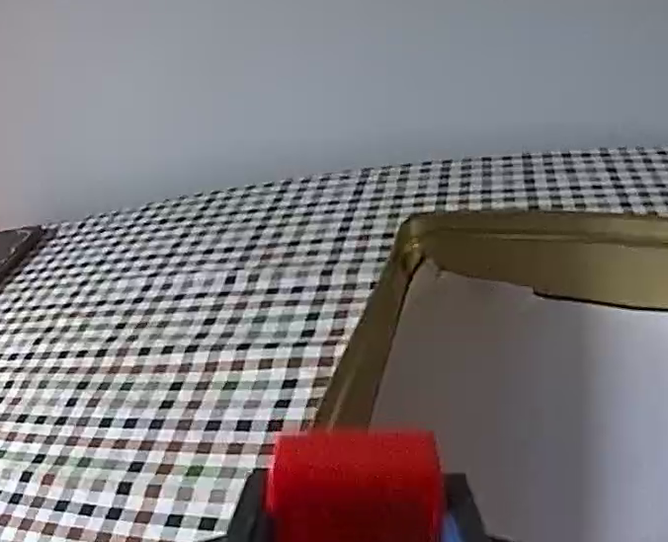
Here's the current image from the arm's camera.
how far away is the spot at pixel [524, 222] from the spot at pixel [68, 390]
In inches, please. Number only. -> 9.0
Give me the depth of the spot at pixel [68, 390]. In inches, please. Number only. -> 10.9
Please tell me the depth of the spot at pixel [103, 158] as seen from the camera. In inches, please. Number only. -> 18.2
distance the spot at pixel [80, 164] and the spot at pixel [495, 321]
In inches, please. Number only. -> 14.8
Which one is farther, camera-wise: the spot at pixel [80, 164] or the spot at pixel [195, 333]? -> spot at pixel [80, 164]
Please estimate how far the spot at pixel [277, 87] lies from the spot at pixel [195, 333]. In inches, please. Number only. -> 8.0
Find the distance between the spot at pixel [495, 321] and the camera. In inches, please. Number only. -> 9.3
